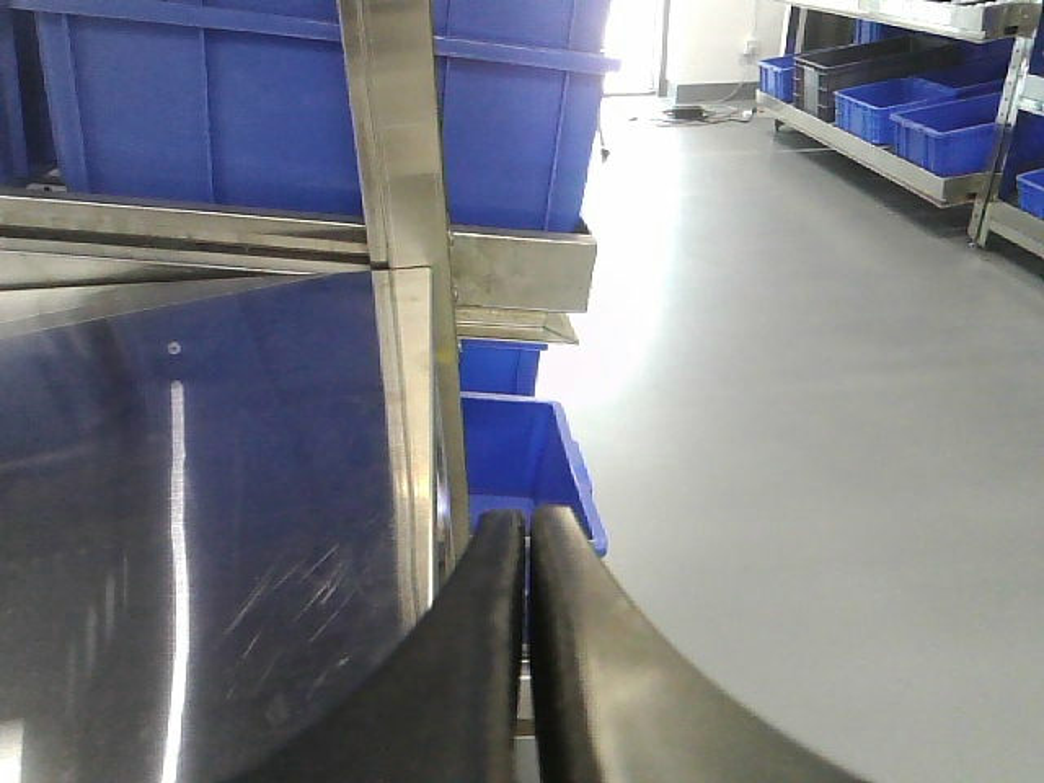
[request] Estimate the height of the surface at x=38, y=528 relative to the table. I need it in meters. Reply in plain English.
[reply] Its height is 0.000 metres.
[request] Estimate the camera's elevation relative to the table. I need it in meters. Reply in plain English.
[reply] It's 0.233 metres up.
